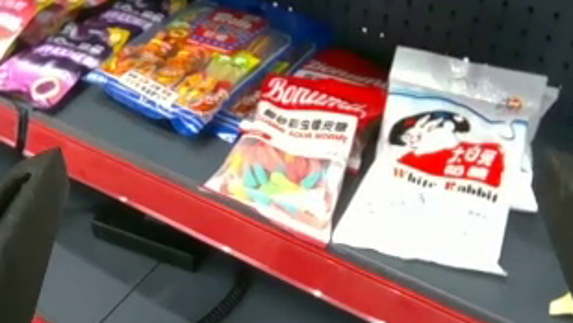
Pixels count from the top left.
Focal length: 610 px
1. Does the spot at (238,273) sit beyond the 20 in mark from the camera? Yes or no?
Yes.
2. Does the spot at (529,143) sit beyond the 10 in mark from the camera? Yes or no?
Yes.
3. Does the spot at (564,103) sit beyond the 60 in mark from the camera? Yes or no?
No.
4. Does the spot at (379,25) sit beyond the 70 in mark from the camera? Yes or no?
No.
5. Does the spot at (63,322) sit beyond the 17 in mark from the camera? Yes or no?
Yes.
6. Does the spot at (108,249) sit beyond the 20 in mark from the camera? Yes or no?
Yes.
